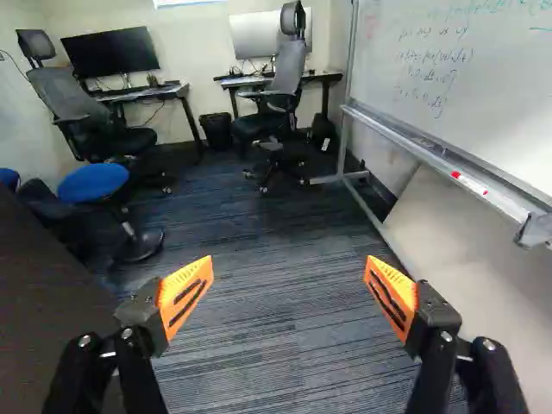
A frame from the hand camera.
In camera coordinates, the surface at x=328, y=21 has a depth of 87.8 inches.
Straight-line distance, the surface at x=329, y=285 to the surface at x=432, y=178: 28.8 inches.
The distance from the camera to the surface at x=332, y=81 is 93.4 inches.
The segment joining the surface at x=436, y=338 and the surface at x=332, y=81 has a length of 111.9 inches.
The range from the camera to the surface at x=432, y=178 is 38.2 inches.
